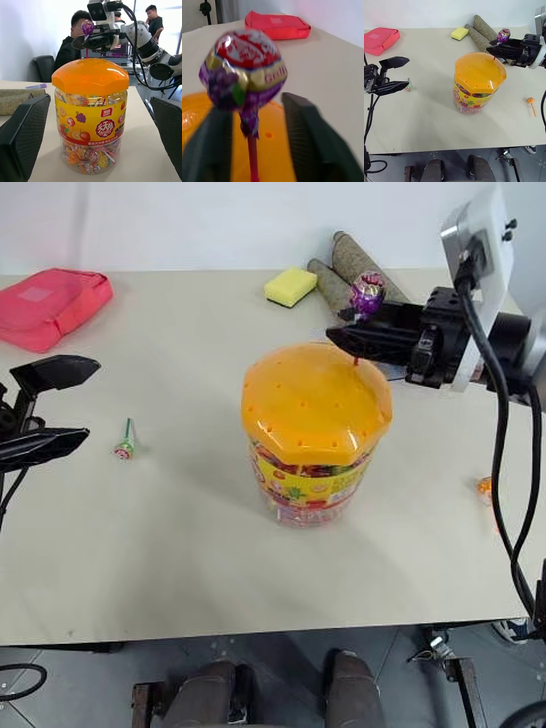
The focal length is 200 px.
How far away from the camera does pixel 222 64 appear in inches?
2.71

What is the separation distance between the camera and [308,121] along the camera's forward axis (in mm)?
72

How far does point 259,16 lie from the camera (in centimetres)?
71.2

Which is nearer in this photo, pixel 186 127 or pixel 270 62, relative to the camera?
pixel 270 62

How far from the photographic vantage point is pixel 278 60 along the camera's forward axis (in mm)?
78

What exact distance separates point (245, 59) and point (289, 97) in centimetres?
2.8

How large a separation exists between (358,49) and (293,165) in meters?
0.597

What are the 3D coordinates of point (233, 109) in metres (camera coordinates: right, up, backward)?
(-0.015, -0.007, -0.072)

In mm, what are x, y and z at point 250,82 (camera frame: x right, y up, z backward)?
(-8, 3, -69)

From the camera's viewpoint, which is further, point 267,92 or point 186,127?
point 186,127

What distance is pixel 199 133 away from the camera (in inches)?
2.55

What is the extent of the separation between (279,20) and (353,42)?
25.5cm

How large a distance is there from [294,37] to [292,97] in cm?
59.6

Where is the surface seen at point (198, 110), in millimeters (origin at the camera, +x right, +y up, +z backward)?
(-63, -17, -161)

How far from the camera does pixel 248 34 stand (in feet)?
0.248

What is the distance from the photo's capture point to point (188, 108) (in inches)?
6.38

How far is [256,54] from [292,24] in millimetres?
630

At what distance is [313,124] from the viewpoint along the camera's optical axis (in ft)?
0.236

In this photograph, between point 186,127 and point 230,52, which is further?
point 186,127

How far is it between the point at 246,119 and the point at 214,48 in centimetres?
3.1

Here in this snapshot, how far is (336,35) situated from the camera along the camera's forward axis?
69.1 centimetres
